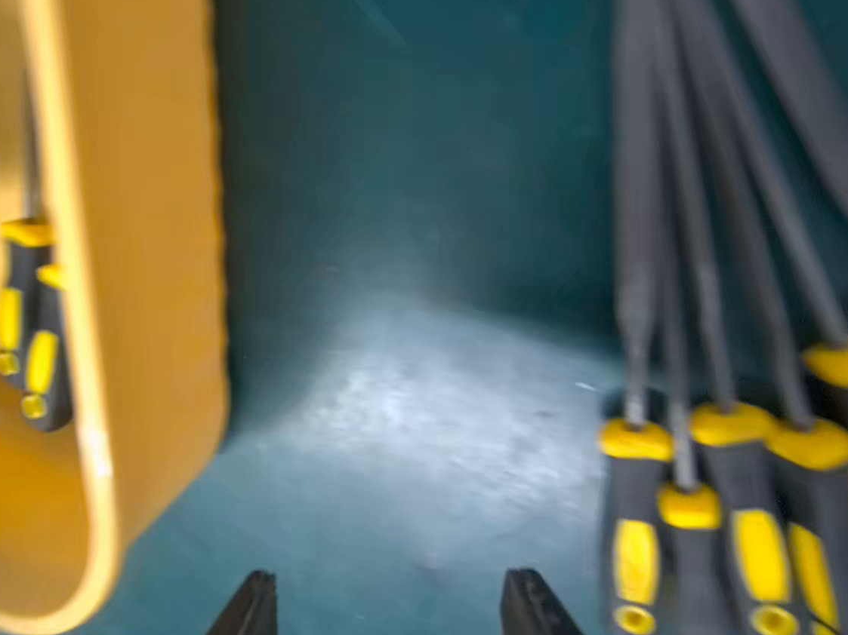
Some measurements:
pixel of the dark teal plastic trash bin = Dark teal plastic trash bin not visible
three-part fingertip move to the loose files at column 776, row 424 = 10.1 centimeters to the right / 1.1 centimeters up / 4.0 centimeters forward
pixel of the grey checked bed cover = Not in frame
